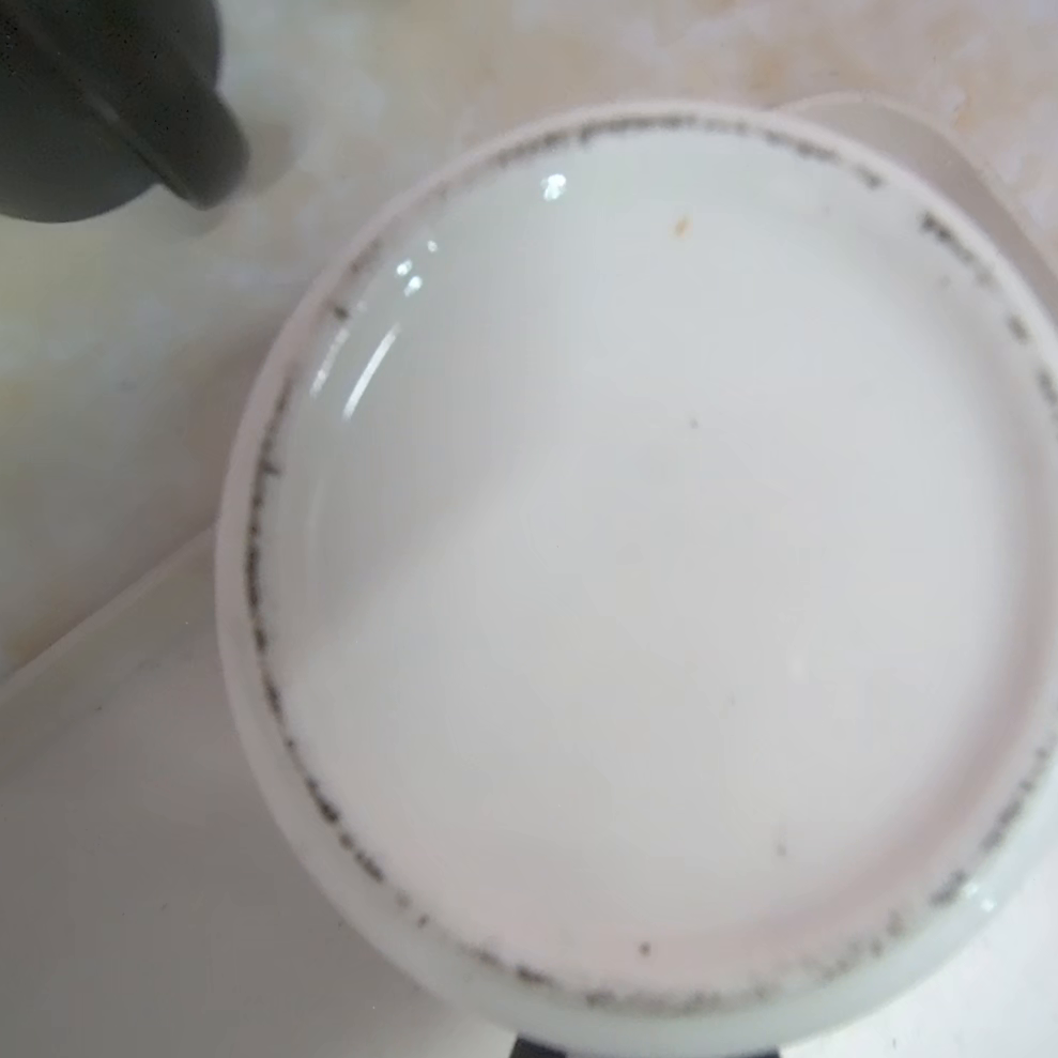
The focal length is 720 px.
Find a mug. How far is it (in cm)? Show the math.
Position in the image: (656, 554)
Edge pixels: (446, 998), (888, 160)
Apparent size = √((888 − 446)² + (998 − 160)²) = 947 px
True size ≈ 7.7 cm
Distance from the camera = focal length × true size / apparent size = 720 × 7.7 / 947 = 5.9 cm
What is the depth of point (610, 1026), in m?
0.058
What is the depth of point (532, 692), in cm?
6.2
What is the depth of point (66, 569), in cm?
16.4
